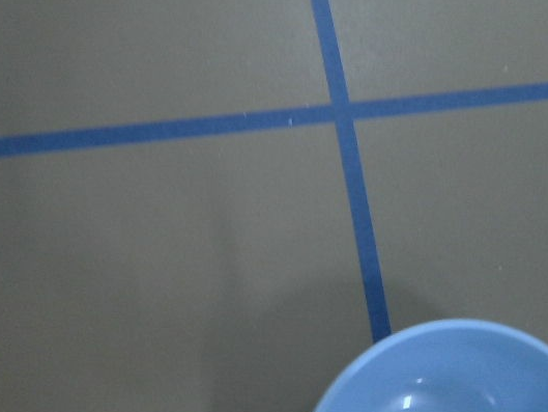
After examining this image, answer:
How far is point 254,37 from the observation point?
290 mm

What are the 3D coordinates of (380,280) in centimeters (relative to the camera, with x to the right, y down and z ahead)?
(5.6, 3.9, 26.3)

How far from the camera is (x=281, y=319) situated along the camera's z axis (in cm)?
25.8

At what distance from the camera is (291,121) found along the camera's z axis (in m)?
0.280

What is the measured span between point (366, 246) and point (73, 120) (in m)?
0.168

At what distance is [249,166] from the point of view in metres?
0.274

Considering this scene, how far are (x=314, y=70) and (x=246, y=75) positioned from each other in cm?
3.8

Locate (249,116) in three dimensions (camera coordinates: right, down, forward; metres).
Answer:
(-0.013, -0.048, 0.279)

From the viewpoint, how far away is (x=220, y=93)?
28.2 cm

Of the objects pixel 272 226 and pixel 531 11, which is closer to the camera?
pixel 272 226

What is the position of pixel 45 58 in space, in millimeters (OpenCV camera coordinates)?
(-122, -79, 287)

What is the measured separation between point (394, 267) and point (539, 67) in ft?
0.496

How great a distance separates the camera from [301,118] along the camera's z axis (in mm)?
280

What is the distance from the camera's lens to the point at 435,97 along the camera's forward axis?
28.6 centimetres

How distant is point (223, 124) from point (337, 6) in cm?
9.9

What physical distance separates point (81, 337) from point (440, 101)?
0.750 ft

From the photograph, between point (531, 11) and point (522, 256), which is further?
point (531, 11)

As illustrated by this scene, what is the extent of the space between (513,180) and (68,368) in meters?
0.252

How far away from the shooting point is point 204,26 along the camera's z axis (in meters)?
0.291

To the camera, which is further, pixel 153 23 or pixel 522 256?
pixel 153 23

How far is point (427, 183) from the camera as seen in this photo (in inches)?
10.84
